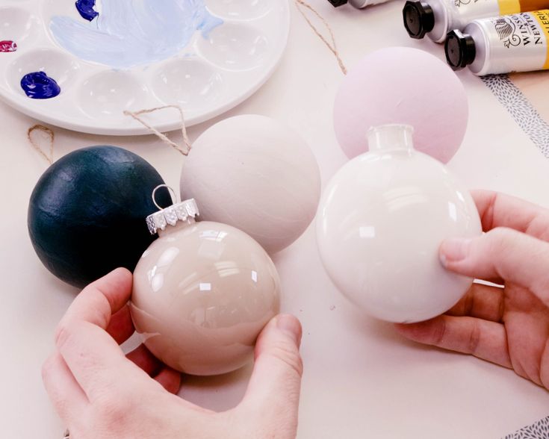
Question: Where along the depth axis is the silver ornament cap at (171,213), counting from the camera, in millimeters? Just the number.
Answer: 371

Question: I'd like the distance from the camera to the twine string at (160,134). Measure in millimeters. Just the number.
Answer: 432

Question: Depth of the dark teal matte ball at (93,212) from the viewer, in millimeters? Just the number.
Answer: 376

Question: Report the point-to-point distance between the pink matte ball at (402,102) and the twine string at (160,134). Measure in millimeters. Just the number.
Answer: 123

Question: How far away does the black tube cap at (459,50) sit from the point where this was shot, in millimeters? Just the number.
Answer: 512

